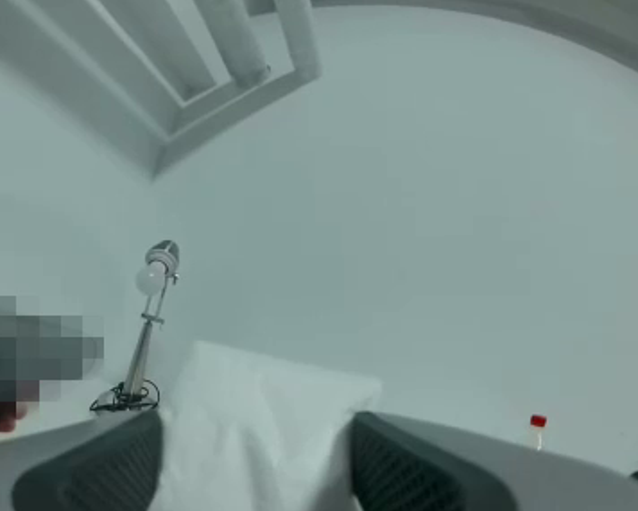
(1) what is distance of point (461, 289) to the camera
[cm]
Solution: 61.6 cm.
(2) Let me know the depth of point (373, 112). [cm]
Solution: 79.0 cm.
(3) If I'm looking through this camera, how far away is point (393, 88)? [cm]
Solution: 81.3 cm.
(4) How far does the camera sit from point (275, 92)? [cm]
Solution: 86.6 cm.
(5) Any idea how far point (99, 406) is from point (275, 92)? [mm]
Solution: 1057 mm.
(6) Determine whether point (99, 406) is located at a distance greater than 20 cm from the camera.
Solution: Yes.
